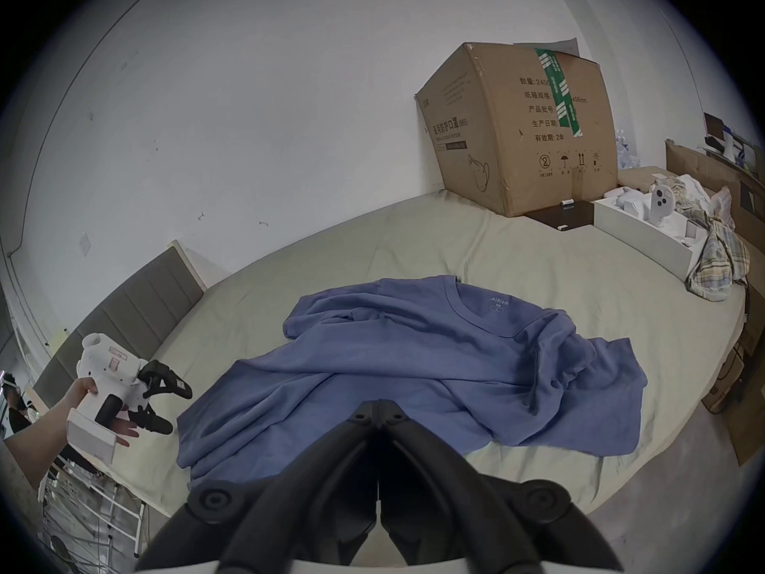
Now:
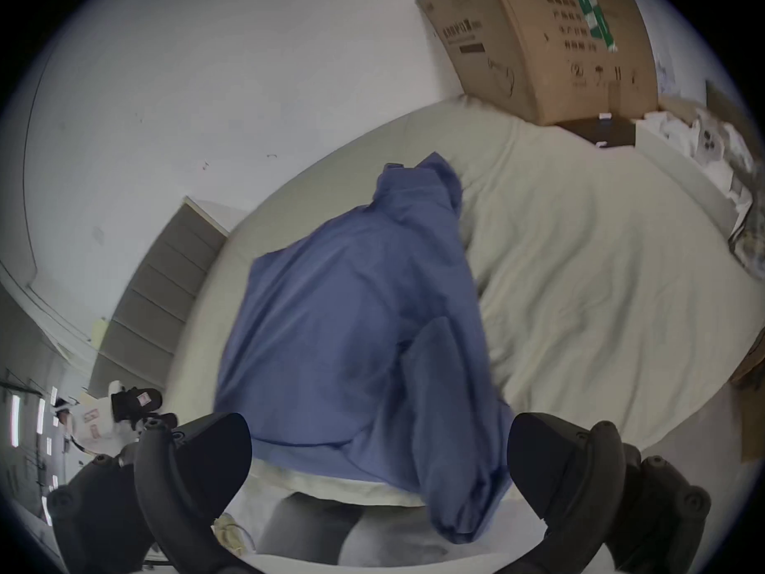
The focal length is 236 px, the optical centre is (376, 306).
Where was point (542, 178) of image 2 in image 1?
[509, 259]
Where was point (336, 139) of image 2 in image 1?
[325, 220]
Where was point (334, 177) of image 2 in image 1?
[319, 253]
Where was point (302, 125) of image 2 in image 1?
[297, 200]
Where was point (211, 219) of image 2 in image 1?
[193, 271]
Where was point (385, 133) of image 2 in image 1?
[371, 221]
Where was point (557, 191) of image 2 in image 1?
[522, 269]
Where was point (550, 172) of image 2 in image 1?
[516, 254]
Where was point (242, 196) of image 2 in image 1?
[227, 256]
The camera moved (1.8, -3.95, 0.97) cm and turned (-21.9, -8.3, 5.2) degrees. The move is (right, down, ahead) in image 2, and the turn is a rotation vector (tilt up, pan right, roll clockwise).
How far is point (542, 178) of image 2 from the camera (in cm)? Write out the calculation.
Match in image 1: (509, 259)
Lens distortion: too large to triangulate
Depth ≈ 28.3 cm
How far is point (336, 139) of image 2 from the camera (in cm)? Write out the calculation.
Match in image 1: (325, 220)
Lens distortion: too large to triangulate
Depth ≈ 90.4 cm
